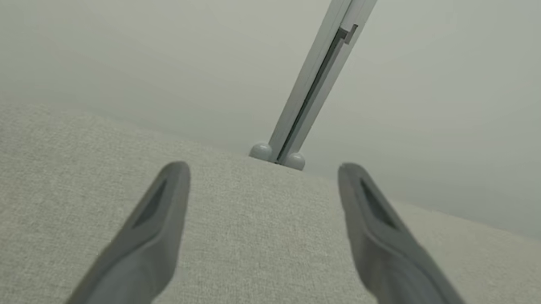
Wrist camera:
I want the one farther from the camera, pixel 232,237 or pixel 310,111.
pixel 310,111
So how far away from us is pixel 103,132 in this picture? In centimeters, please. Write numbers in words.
thirty-nine centimetres
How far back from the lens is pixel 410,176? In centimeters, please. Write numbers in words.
eighty-one centimetres
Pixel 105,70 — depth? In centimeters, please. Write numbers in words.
sixty-five centimetres
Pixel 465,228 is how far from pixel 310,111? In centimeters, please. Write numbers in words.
thirty-three centimetres
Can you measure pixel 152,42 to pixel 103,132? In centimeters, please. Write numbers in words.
twenty-nine centimetres
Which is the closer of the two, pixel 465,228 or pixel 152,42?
pixel 465,228
